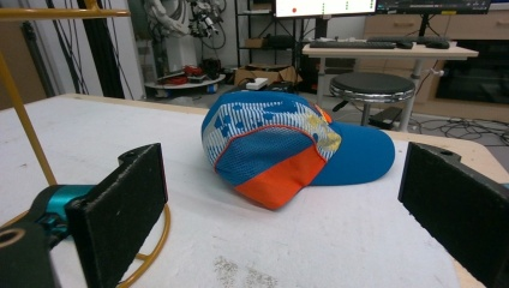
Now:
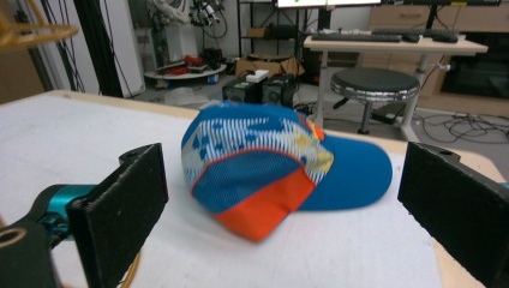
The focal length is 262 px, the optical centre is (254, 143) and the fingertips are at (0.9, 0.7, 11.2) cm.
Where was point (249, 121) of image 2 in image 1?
[265, 104]
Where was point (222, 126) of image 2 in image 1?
[241, 108]
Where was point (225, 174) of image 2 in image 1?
[246, 148]
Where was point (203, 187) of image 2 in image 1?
[226, 161]
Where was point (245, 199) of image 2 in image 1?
[264, 171]
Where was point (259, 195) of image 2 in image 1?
[277, 167]
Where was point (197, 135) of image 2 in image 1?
[219, 115]
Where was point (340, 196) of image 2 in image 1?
[348, 172]
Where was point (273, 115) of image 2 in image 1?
[286, 99]
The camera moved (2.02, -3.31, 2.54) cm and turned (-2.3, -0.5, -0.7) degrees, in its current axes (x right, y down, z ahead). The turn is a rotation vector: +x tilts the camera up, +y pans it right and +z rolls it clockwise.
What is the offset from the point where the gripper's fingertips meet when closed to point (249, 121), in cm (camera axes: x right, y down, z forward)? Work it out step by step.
Match in image 1: (265, 104)
Lens distortion: small
With the camera's turn undone = (265, 104) rotated by (2.3, 0.5, 0.7) degrees = (268, 93)
Disparity in y = 93 − 121 = -28 px
Pixels from centre = 93 − 143 = -50 px
Depth = (focal length × move down − pixels from centre × move ahead) ÷ disparity = (262 × (-3.31) − (-50) × 2.54) ÷ (-28) = (-867.22 − (-127)) ÷ (-28) = -740.22 ÷ (-28) = 26.4 cm
Right of the camera = (x − centre x) × depth ÷ focal length = (249 − 254) × 26.4 ÷ 262 = -0.5 cm
Down from the camera = (y − centre y) × depth ÷ focal length = (121 − 143) × 26.4 ÷ 262 = -2.2 cm
Offset = (right, down, depth) − fingertips = (-0.5, -2.2, 26.4) − (0.9, 0.7, 11.2) = (-1.4, -2.9, 15.2) cm
Would the fingertips close on that exact spot? no
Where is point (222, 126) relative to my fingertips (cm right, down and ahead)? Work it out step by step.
Match in image 1: (241, 108)
Lens distortion: small
With the camera's turn undone = (241, 108) rotated by (2.3, 0.5, 0.7) degrees = (244, 97)
Disparity in y = 97 − 126 = -29 px
Pixels from centre = 97 − 143 = -46 px
Depth = (focal length × move down − pixels from centre × move ahead) ÷ disparity = (262 × (-3.31) − (-46) × 2.54) ÷ (-29) = (-867.22 − (-116.84)) ÷ (-29) = -750.38 ÷ (-29) = 25.9 cm
Right of the camera = (x − centre x) × depth ÷ focal length = (222 − 254) × 25.9 ÷ 262 = -3.2 cm
Down from the camera = (y − centre y) × depth ÷ focal length = (126 − 143) × 25.9 ÷ 262 = -1.7 cm
Offset = (right, down, depth) − fingertips = (-3.2, -1.7, 25.9) − (0.9, 0.7, 11.2) = (-4.1, -2.4, 14.7) cm
Would the fingertips close on that exact spot? no
